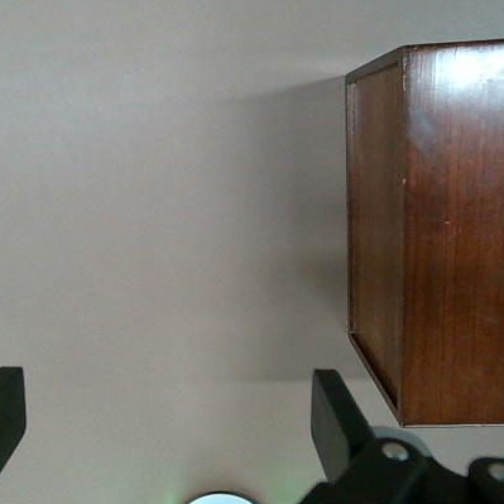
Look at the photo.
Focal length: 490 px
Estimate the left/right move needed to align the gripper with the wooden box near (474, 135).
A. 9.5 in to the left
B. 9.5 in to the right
B
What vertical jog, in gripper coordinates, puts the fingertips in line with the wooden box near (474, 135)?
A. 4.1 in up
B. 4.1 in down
A
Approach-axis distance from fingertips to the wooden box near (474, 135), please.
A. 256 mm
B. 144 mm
A
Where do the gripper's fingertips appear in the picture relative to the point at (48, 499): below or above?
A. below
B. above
B
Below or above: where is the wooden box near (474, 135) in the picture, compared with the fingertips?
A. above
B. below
A
